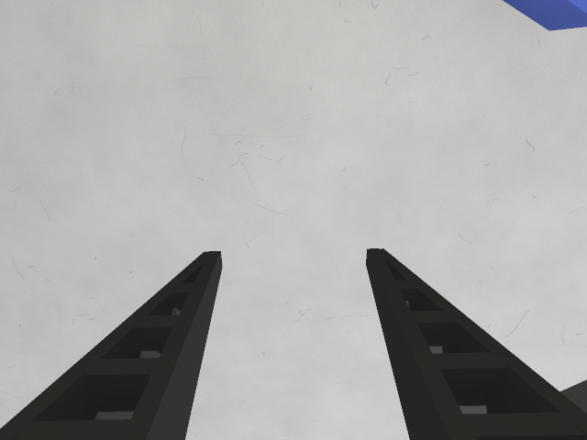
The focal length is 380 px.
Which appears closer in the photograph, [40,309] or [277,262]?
[277,262]

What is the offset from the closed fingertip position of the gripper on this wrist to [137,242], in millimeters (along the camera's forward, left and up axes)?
(129, 94, -4)

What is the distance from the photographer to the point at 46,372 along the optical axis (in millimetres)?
274

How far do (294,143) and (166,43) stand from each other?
0.08 metres

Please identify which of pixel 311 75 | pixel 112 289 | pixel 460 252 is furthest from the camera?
pixel 112 289

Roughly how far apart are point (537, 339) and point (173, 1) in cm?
28.5

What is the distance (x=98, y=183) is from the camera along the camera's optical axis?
21.7 cm

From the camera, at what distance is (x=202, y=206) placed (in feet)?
0.72

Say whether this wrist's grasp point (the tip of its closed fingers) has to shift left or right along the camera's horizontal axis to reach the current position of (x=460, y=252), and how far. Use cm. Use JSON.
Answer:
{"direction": "right", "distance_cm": 9.7}

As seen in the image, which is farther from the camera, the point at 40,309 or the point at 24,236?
the point at 40,309

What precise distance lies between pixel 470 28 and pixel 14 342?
33.6cm

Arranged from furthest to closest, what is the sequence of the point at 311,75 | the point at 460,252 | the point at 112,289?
the point at 112,289 > the point at 460,252 > the point at 311,75

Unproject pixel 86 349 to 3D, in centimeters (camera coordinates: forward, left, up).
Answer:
(26.5, 14.2, -8.9)

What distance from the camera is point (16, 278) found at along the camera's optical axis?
244mm

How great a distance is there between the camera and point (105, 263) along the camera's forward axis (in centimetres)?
23.7

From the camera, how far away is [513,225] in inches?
8.51

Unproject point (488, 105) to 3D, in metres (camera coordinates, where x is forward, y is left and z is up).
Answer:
(0.192, -0.097, 0.057)

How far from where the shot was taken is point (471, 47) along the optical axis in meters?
0.18

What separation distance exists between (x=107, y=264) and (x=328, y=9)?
0.624 feet

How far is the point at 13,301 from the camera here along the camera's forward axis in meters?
0.25

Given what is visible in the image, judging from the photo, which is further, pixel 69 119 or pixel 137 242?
pixel 137 242

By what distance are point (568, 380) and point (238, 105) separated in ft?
0.91

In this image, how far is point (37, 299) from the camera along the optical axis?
25.0cm

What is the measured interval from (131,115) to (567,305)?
276 millimetres

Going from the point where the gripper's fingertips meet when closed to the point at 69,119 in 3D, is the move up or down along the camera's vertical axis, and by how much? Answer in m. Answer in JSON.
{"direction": "up", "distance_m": 0.063}

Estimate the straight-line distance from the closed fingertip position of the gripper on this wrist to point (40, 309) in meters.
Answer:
0.23

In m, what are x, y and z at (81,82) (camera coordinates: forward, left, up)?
(0.195, 0.108, 0.070)
